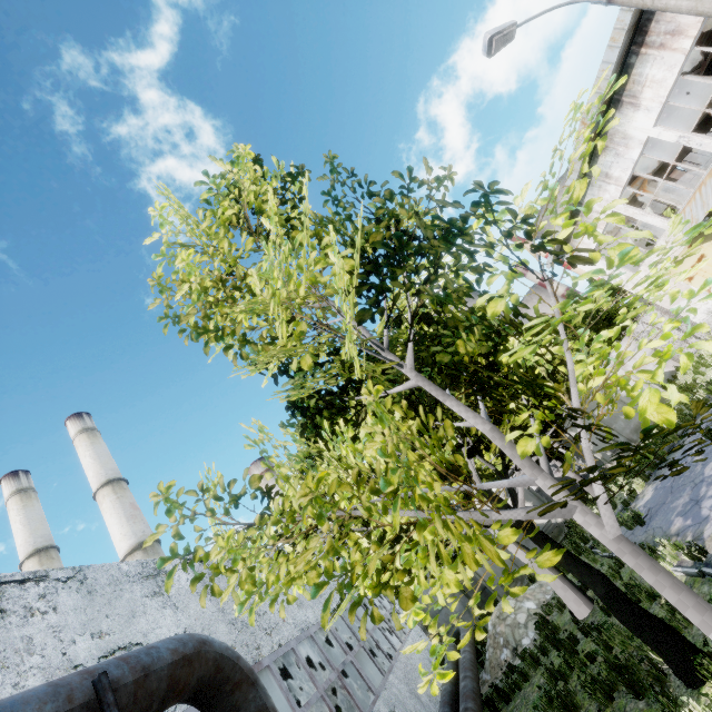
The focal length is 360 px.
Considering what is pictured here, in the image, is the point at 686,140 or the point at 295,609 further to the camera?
the point at 686,140

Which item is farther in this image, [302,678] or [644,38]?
[302,678]

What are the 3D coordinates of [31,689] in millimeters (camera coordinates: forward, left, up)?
(2588, 2357, -2422)

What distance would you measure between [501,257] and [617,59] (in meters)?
17.5

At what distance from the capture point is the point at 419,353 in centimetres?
563

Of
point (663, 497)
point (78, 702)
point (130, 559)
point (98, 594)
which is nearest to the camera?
point (78, 702)

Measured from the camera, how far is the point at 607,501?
2.98 meters

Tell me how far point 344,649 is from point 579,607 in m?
7.10

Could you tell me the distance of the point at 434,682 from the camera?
245cm

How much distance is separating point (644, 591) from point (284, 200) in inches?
444

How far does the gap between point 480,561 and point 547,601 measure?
14680mm

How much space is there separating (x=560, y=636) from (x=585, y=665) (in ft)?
9.03

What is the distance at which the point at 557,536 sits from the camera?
1817cm

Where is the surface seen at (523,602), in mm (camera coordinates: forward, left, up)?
(14000, -6584, -9691)

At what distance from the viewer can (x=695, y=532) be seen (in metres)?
8.61

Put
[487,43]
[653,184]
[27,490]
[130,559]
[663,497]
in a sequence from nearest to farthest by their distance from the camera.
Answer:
1. [487,43]
2. [663,497]
3. [653,184]
4. [130,559]
5. [27,490]

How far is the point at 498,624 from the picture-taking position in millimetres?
13930

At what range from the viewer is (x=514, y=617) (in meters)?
13.5

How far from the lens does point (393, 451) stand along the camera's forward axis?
275 cm

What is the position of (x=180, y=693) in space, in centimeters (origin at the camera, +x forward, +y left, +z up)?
(353, 174, -335)

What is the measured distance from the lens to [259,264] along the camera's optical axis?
4527mm

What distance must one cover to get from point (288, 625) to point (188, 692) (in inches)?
278

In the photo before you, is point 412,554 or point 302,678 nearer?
point 412,554
